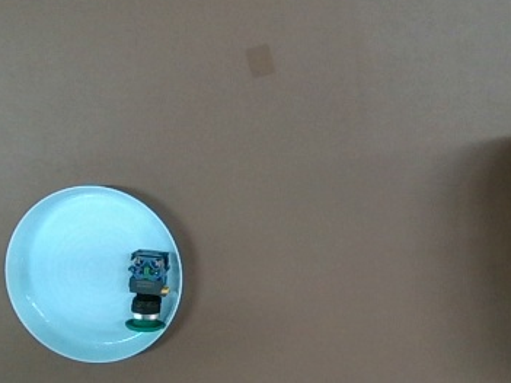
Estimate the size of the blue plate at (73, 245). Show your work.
Actual size: about 18.2 cm
Edge pixels: (6, 274), (182, 274)
Size in the image = 182 - 6 = 176 px
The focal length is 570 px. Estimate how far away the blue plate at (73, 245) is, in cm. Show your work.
Depth = focal length * actual size / size in the image = 570 * 18.2 / 176 = 58.9 cm
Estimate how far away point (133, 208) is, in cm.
57.6
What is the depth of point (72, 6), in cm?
56.6
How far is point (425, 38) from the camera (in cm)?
54.6
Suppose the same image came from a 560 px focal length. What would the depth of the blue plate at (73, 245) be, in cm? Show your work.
Depth = focal length * actual size / size in the image = 560 * 18.2 / 176 = 57.9 cm
